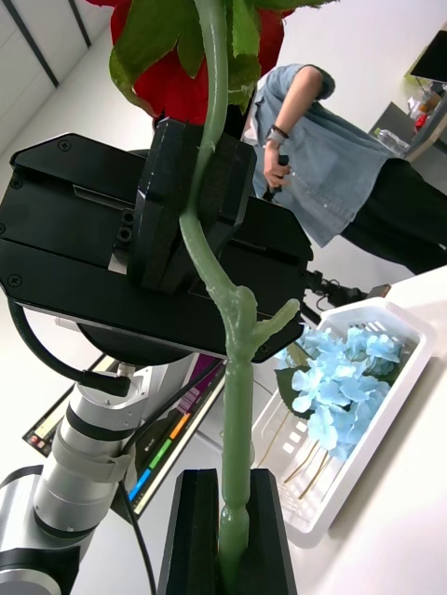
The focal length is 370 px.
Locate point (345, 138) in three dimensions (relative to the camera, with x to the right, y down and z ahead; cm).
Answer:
(46.3, -58.8, 133.5)

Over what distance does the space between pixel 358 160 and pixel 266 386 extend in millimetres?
1426

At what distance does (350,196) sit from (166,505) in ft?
6.579

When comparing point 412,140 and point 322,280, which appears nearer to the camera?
point 322,280

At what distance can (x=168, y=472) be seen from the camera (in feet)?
5.797

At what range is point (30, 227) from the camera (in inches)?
4.88

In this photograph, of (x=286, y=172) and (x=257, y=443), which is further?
(x=286, y=172)

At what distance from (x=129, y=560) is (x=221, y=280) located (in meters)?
2.661

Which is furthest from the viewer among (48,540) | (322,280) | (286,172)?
(286,172)

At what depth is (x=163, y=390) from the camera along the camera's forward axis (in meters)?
0.293

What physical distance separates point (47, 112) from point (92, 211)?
2763 mm

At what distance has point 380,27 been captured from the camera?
2.375 metres

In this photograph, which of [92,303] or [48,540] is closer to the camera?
[92,303]

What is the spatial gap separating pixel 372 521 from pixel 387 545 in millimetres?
45

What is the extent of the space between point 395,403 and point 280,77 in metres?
1.265

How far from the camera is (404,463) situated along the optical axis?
0.464m

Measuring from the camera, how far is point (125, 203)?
13.3 cm

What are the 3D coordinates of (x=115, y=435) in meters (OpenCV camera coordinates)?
(-0.088, 0.116, 0.309)

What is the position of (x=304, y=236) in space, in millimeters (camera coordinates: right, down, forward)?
(35, -25, 147)

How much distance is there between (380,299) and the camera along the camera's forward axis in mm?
571

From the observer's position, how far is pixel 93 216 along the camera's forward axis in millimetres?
131

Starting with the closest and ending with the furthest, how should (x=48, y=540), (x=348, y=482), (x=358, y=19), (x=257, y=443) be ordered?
(x=48, y=540), (x=348, y=482), (x=257, y=443), (x=358, y=19)

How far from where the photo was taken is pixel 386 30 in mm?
2374
